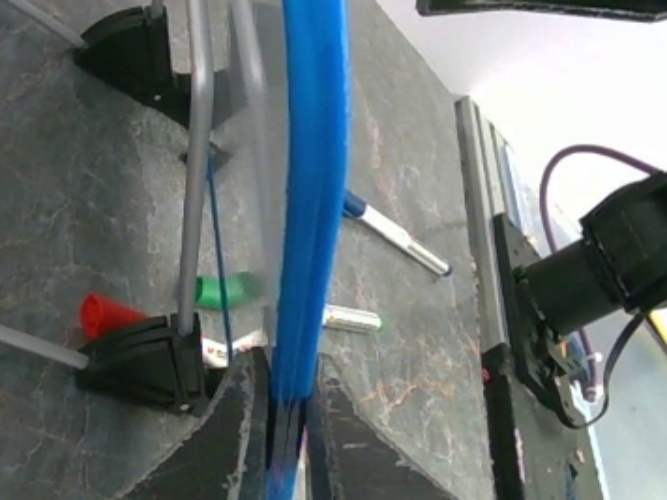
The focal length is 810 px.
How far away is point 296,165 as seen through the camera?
0.088 meters

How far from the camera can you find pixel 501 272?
636mm

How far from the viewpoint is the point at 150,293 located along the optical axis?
300 mm

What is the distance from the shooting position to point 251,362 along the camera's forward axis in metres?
0.130

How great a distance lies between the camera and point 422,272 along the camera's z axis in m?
0.528

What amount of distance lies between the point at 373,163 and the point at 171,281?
0.880ft

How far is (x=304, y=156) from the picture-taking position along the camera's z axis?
0.087 meters

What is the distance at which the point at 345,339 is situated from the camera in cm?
40.2

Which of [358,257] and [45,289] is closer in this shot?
[45,289]

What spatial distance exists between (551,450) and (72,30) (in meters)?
0.396

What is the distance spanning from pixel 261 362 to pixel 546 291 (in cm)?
52.5

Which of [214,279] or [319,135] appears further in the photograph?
[214,279]

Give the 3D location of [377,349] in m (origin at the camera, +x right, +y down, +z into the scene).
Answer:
(0.023, 0.052, 0.424)

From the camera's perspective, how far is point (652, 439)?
2.564 feet

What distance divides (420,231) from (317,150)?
479 mm

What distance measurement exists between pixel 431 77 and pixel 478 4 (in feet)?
1.883

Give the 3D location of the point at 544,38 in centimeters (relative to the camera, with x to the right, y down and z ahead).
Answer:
(21.8, -21.9, 85.4)

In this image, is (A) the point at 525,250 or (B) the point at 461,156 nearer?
(A) the point at 525,250

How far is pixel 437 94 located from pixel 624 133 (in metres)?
0.269

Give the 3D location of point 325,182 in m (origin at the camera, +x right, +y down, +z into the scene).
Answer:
(-0.001, -0.007, 0.088)

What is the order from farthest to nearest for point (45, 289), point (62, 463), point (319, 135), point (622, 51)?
point (622, 51), point (45, 289), point (62, 463), point (319, 135)

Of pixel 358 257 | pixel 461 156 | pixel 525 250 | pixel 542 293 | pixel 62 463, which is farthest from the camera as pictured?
pixel 461 156

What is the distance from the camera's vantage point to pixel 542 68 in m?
0.875
